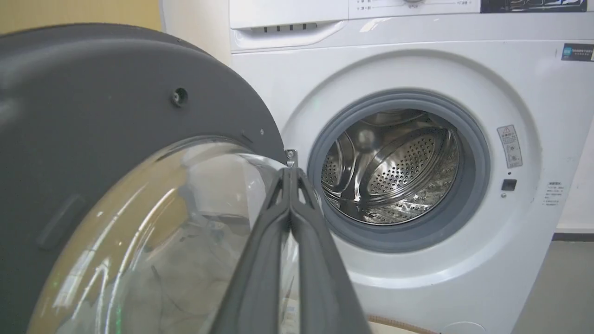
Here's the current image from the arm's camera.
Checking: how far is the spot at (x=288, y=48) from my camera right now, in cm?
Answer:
39.6 cm.
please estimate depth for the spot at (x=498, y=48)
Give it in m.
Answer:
0.336 m.
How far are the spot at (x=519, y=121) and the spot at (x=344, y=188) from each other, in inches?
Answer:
22.3 in.
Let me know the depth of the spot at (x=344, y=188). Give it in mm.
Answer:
872 mm.
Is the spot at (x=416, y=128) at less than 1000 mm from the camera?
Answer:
Yes.
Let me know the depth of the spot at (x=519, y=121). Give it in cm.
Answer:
36.9 cm.
